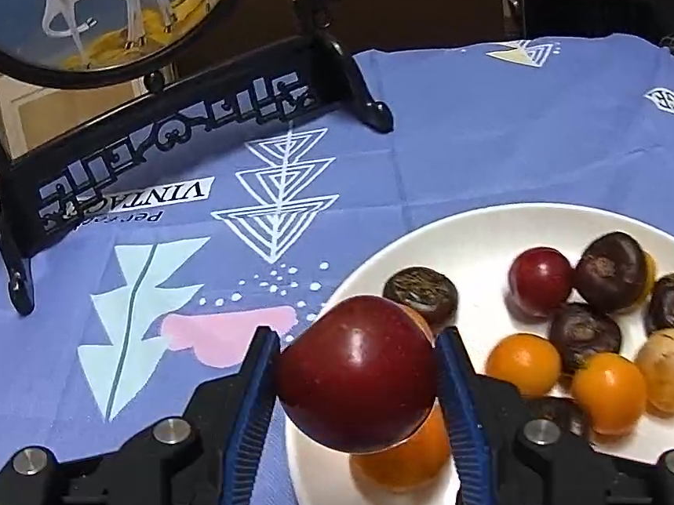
1. Suppose the camera were aimed squarely at the orange seen at 525,358. Which way, right or left, should it pan to center the red apple seen at 355,379?
Left
2. If a flashlight at the red apple seen at 355,379 were aimed straight at the orange seen at 525,358, which way across the photo would its beam point, left or right?
Right
